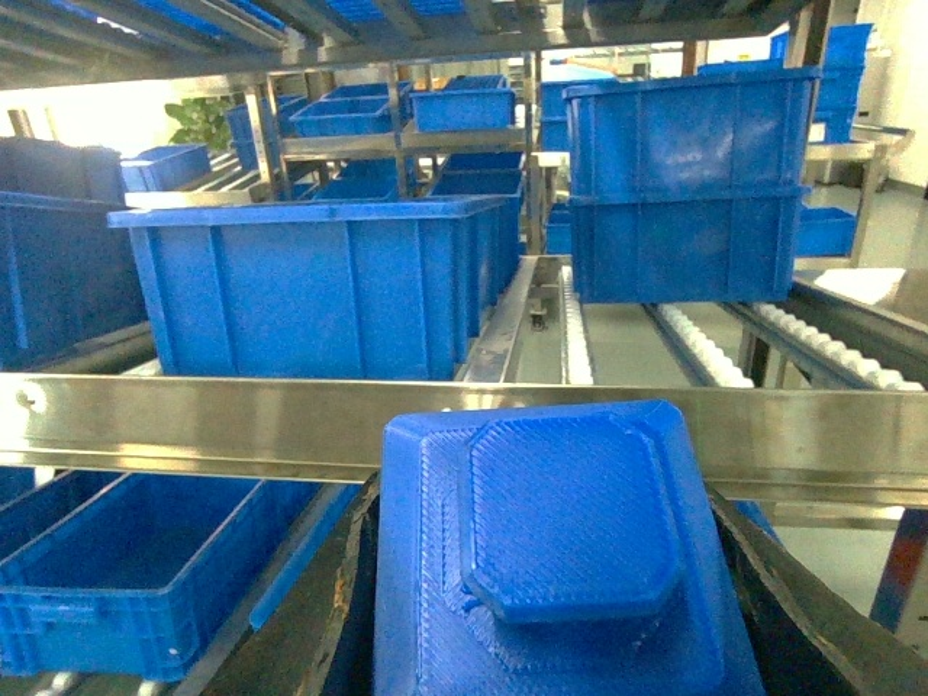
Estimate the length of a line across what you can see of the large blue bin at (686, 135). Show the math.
Real size ≈ 32.1 cm
Edge pixels: (572, 145), (805, 126)
Size in pixels = √((805 - 572)² + (145 - 126)²) = 234 px
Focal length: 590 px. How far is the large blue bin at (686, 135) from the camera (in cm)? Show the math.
Depth = focal length · real size / size in pixels = 590 · 32.1 / 234 = 80.9 cm
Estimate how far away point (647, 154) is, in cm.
86.0
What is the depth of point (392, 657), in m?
0.065
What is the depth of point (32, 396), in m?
0.545
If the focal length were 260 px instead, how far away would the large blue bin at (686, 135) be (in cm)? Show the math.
Depth = focal length · real size / size in pixels = 260 · 32.1 / 234 = 35.7 cm
